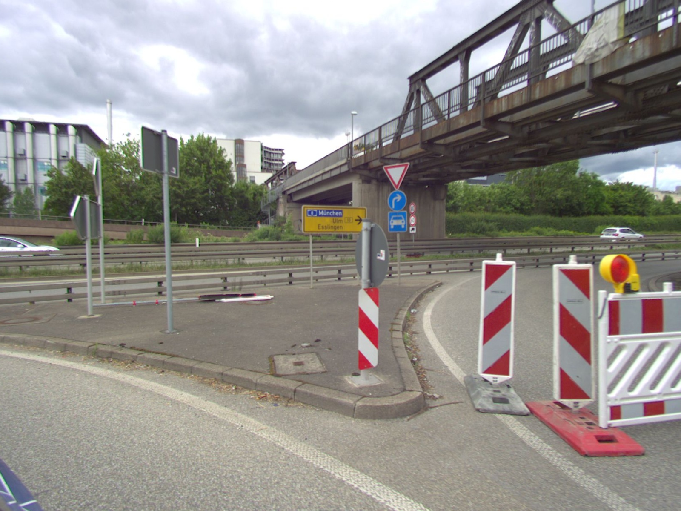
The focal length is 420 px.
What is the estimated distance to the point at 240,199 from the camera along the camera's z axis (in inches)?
2240

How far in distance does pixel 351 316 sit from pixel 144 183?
189 ft

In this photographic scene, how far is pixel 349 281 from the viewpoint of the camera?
1475 centimetres

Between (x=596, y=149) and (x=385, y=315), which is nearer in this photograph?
(x=385, y=315)

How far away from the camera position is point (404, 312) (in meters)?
7.97

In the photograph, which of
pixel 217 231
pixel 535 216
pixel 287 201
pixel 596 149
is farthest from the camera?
pixel 535 216

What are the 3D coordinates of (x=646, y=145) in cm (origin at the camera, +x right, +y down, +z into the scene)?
(1430, -499, 2021)

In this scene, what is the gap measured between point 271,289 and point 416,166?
18829mm

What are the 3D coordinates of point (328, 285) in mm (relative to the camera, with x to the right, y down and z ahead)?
(-368, 879, 12738)

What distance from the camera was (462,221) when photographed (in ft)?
217

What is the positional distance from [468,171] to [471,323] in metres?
23.4

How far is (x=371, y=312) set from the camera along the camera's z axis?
801 centimetres

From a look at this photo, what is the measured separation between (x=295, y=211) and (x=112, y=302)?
44906 millimetres

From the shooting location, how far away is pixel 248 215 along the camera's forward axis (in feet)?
188

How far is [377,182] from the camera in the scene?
33119mm

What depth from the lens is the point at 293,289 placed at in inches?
465

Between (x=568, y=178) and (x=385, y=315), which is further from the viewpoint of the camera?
(x=568, y=178)

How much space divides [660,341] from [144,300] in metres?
10.2

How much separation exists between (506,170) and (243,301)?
23.5m

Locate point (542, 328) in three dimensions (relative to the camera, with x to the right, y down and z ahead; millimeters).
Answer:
(3379, 1186, 7203)

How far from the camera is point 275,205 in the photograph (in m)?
59.7

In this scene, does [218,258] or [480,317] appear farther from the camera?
[218,258]

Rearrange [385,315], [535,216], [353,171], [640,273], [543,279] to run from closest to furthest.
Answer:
1. [385,315]
2. [543,279]
3. [640,273]
4. [353,171]
5. [535,216]
